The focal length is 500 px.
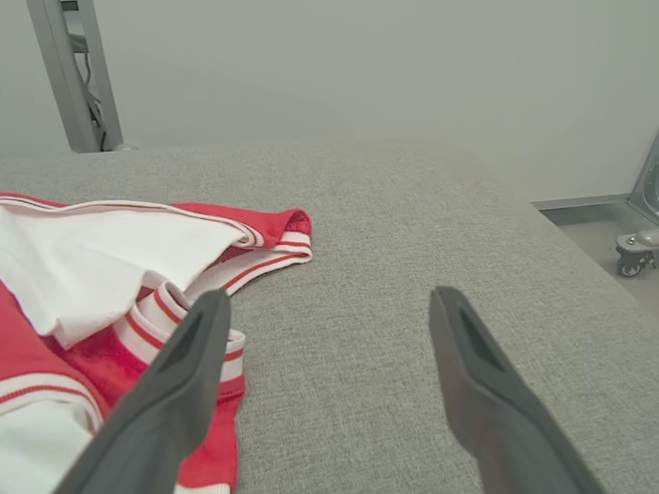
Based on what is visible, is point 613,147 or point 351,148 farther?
point 613,147

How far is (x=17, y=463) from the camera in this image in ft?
0.423

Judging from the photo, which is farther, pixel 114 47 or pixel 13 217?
pixel 114 47

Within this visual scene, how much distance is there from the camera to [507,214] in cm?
31.9

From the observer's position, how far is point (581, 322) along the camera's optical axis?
248mm

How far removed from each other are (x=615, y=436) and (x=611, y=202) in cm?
94.7

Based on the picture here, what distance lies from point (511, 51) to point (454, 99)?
0.359 feet

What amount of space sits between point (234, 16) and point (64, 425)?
585mm

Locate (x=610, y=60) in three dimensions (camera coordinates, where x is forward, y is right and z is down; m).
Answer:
(0.798, 0.462, -0.307)

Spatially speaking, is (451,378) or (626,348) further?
(626,348)

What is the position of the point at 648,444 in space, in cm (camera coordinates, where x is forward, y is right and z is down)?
(20.4, 12.9, 8.0)

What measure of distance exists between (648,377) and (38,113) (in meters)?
0.682

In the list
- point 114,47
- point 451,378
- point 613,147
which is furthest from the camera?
point 613,147

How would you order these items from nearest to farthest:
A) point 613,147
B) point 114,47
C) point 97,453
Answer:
point 97,453, point 114,47, point 613,147

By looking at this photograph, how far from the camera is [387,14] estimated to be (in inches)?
25.89

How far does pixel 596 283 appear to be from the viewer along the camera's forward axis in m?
0.273

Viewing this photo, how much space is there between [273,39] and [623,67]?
0.593 metres

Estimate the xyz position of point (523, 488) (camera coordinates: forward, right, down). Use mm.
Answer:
(67, 26, 32)

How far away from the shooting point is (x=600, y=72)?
0.808 m

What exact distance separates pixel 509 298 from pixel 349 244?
9.2 cm

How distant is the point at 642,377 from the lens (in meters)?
0.227

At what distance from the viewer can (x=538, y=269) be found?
27.7 cm

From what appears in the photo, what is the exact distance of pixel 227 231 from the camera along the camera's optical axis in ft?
0.842
